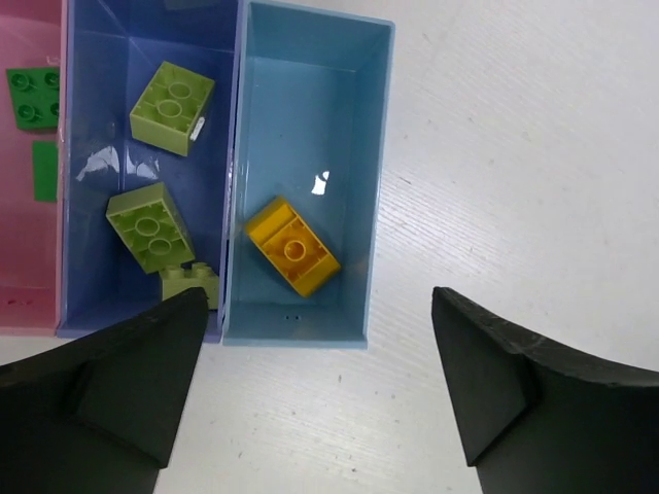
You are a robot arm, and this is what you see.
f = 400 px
With a tolerance of 5 centimetres, is the gripper pointed at the light green brick @ (142, 215)?
Answer: No.
Left/right offset of the pink box @ (31, 33) with respect to the end effector?
Answer: Left 16.7 centimetres.
How far left/right must the TCP travel to sit in line with the light blue box @ (314, 66)?
Answer: Left 0.5 centimetres.
What forward advance puts the fingertips level with the light green brick @ (142, 215)?
Answer: 7.6 centimetres.
If the gripper moves 24 centimetres in the direction it points, is it still short of the light blue box @ (314, 66), or not?
Answer: No.
how far do the fingers have to go forward to get to the pink box @ (31, 33)
Answer: 16.2 centimetres.
